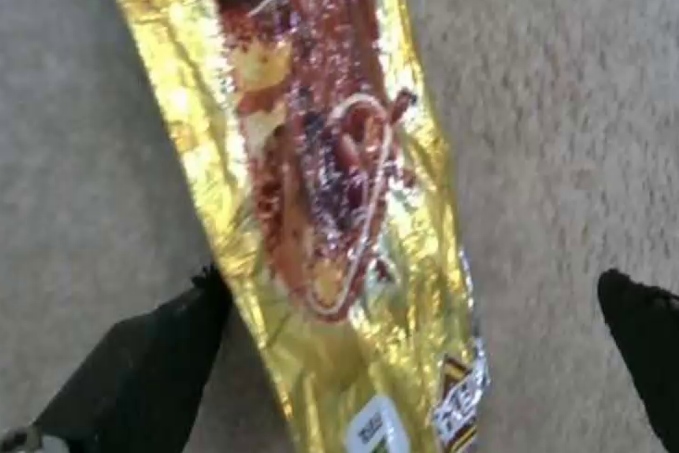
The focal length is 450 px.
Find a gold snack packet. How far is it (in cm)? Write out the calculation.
Pixel: (279, 56)
Endpoints: (227, 281), (455, 218)
Apparent span = √((455 - 227)² + (281 - 218)²) = 237 px
True span ≈ 5.8 cm
Depth = focal length × true span / apparent span = 450 × 5.8 / 237 = 11.0 cm
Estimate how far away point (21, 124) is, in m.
0.094
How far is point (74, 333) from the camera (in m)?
0.098
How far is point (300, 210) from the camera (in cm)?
10.3
